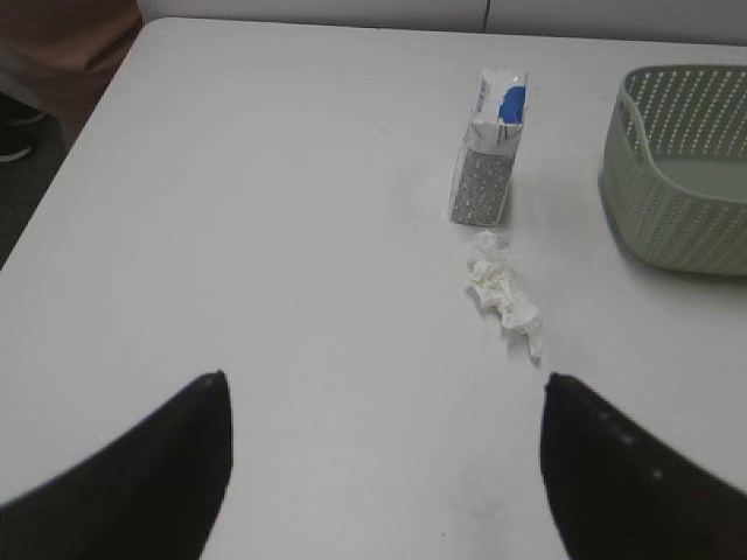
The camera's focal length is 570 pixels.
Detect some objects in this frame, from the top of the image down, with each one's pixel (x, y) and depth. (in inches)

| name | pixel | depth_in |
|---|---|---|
| green plastic basket | [674, 177] | 20.0 |
| crumpled white tissue | [494, 280] | 16.3 |

